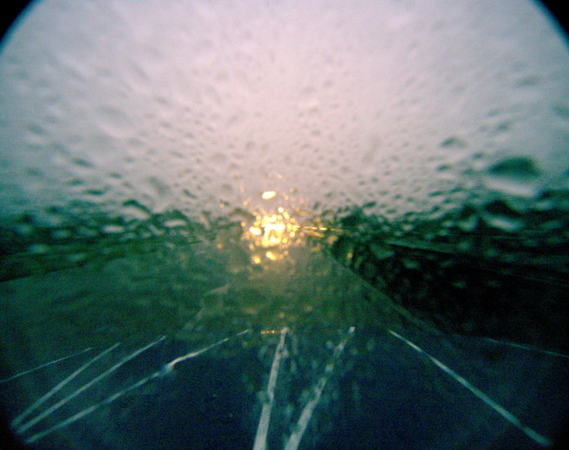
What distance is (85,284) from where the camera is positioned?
6.41 metres

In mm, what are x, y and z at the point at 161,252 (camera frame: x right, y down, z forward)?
(-9275, 1874, 14862)

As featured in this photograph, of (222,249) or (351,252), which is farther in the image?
(222,249)

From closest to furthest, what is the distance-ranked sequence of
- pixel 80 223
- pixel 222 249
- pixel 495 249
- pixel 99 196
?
1. pixel 495 249
2. pixel 222 249
3. pixel 80 223
4. pixel 99 196

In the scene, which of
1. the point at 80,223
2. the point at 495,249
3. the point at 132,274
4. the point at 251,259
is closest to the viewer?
the point at 495,249

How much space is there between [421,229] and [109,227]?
2428 inches

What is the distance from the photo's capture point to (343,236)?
1241cm

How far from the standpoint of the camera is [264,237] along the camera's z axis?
93.0 ft

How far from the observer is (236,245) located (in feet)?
57.6

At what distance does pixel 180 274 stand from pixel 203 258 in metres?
3.81

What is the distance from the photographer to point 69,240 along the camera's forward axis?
5022 cm

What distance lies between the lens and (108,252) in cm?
2258

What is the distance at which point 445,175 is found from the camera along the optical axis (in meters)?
23.7

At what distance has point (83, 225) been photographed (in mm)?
39927

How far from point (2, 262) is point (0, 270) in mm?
6282

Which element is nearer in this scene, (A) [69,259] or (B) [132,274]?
(B) [132,274]

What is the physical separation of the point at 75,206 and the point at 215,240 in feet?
111

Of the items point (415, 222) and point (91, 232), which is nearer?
point (415, 222)

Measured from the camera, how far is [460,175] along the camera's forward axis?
24511 mm

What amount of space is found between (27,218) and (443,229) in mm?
78837

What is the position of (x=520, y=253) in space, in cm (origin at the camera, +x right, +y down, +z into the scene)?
(338, 38, 287)

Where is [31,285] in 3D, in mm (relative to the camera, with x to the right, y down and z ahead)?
(-8531, 1949, 6709)

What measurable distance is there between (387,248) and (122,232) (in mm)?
61961
